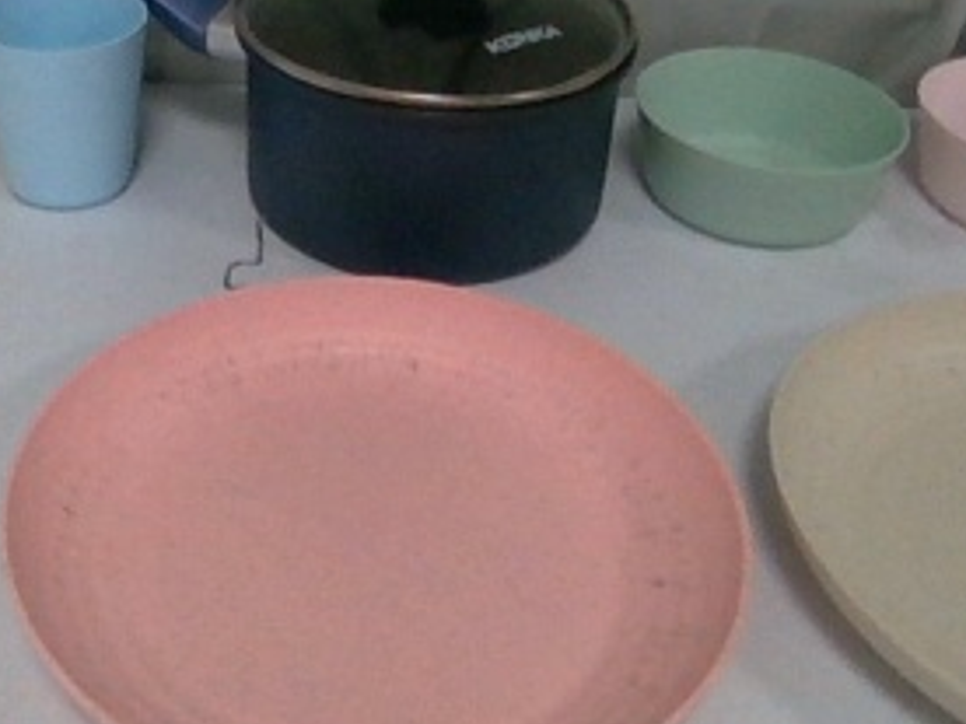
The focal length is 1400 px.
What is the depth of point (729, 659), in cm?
41.5
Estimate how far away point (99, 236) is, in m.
0.607
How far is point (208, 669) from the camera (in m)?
0.403
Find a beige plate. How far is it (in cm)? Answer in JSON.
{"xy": [953, 438], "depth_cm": 49.3}
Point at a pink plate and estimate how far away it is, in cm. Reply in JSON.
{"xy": [376, 536], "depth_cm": 45.0}
